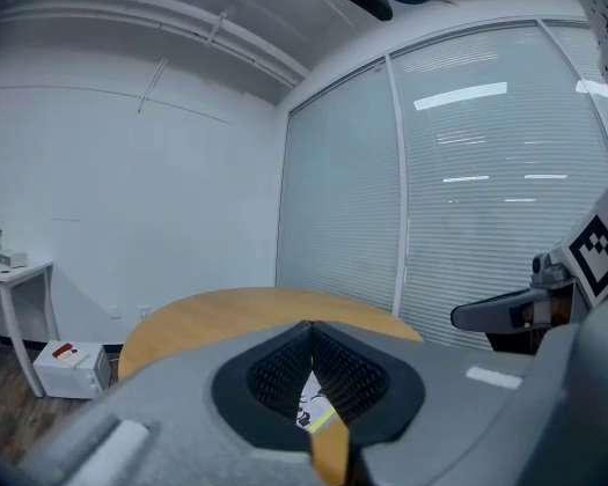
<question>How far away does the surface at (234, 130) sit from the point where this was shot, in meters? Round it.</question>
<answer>1.54 meters</answer>
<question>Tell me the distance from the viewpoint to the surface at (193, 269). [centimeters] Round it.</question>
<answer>139 centimeters</answer>
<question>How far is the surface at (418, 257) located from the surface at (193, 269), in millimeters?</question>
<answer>1652 millimeters</answer>
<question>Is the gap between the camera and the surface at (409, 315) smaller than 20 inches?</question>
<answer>No</answer>
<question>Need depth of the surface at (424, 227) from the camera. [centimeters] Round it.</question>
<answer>72 centimeters</answer>
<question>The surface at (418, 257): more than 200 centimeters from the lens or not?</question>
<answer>No</answer>
